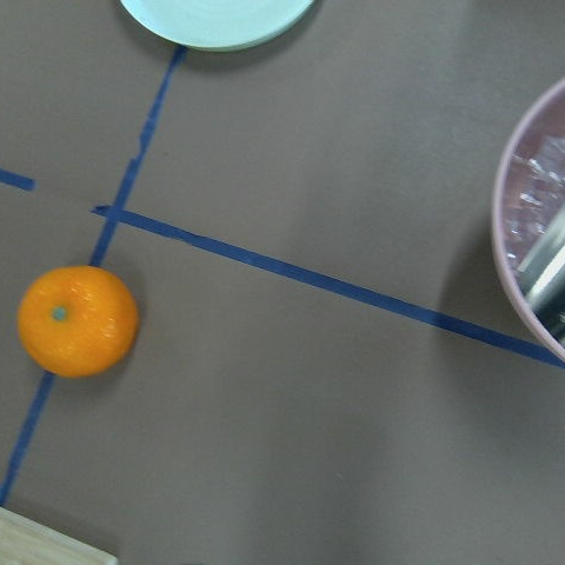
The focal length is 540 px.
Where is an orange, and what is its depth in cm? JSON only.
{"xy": [77, 312], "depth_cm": 36.4}
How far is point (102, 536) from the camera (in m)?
0.39
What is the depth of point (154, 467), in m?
0.39
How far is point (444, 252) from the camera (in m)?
0.40
